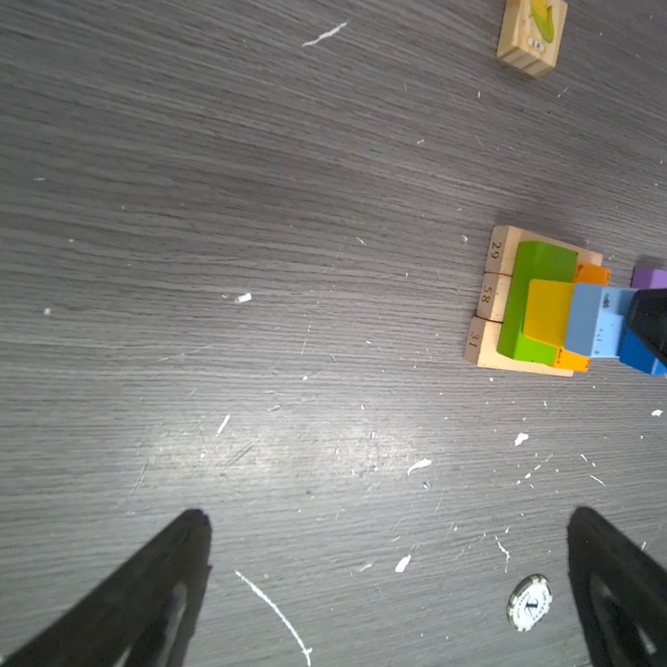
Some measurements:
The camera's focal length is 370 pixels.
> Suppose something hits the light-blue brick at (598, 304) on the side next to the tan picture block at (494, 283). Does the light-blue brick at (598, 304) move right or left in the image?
right
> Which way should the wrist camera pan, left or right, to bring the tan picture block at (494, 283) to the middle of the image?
right
